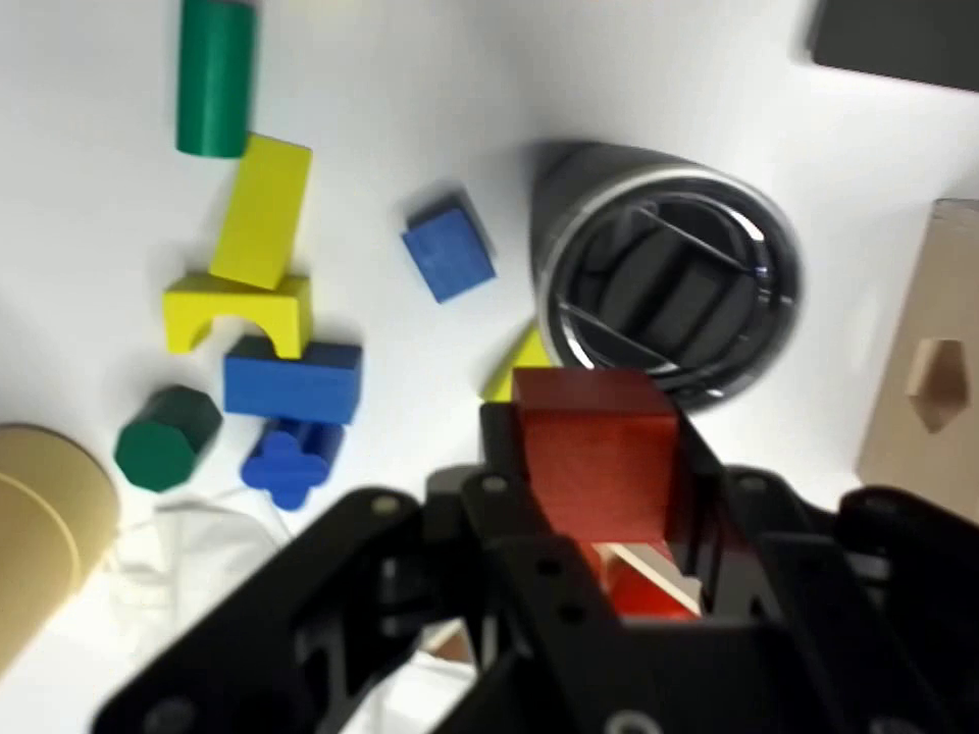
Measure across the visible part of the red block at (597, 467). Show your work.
Actual size ≈ 3.8 cm
Endpoints: (594, 543), (603, 371)
Size in pixels = √((603 - 594)² + (543 - 371)²) = 172 px
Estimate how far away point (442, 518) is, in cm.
12.5
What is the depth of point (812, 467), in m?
0.380
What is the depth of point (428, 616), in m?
0.122
